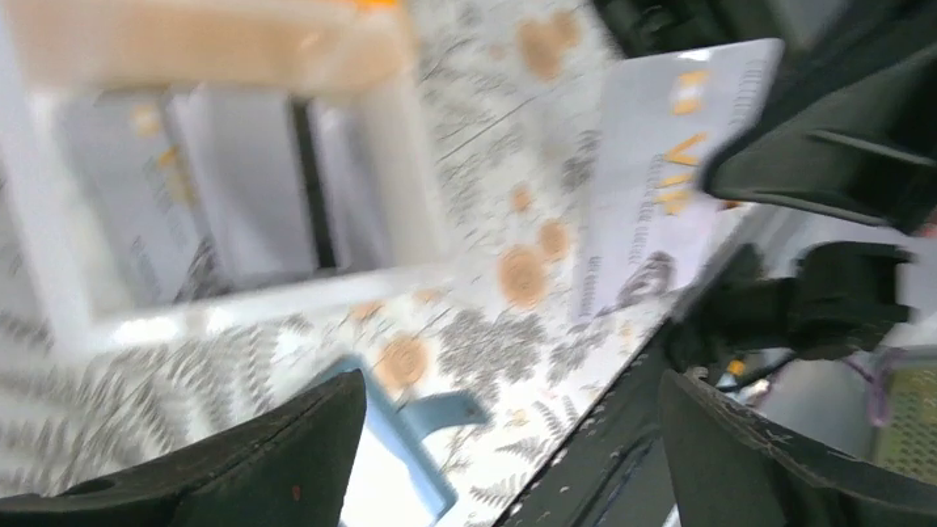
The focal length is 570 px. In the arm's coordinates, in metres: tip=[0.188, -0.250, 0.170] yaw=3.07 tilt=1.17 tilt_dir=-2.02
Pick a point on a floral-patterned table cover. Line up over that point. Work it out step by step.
Floral-patterned table cover: pixel (67, 424)
Going straight down, the gripper lands at: (296, 393)
Error right in the picture ≈ -0.086 m
Error up in the picture ≈ -0.013 m
Picture right, in the arm's axes = (cos(yaw), sin(yaw)) = (cos(3.07), sin(3.07)) = (-0.997, 0.072)
Picture up, in the arm's axes = (-sin(yaw), cos(yaw)) = (-0.072, -0.997)
Move = error right · picture right + error up · picture up = -0.086 · (-0.997, 0.072) + (-0.013) · (-0.072, -0.997) = (0.087, 0.007) m
New position = tip + move = (0.188, -0.250) + (0.087, 0.007) = (0.275, -0.243) m
Distance to move = √(0.087² + 0.007²) = 0.087 m
Lined up to begin with (within 0.02 m)? 0.087 ≥ 0.02, so no
